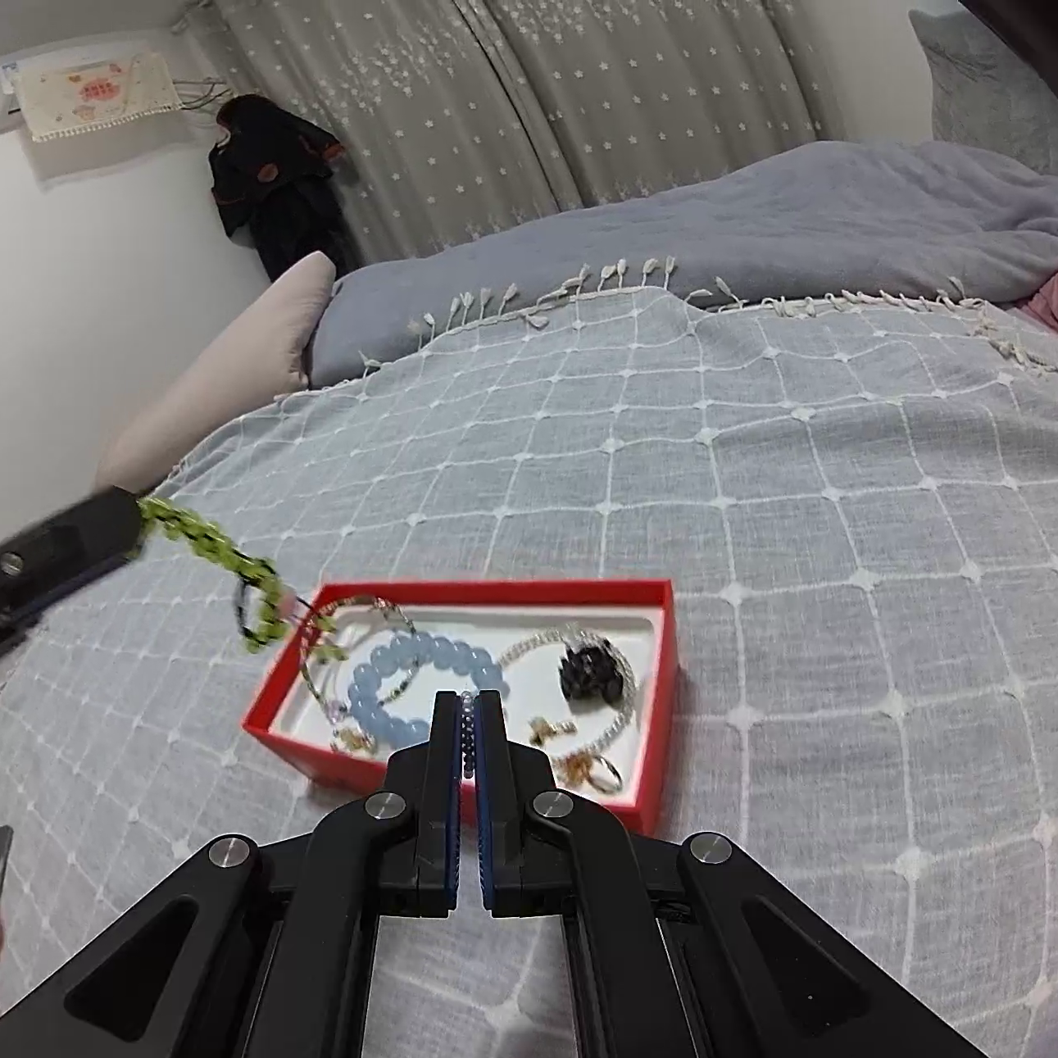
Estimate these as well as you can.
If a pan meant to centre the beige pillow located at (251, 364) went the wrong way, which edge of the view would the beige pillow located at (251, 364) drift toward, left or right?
left
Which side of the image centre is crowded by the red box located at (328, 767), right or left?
left
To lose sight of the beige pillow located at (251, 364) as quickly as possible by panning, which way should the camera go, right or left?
right
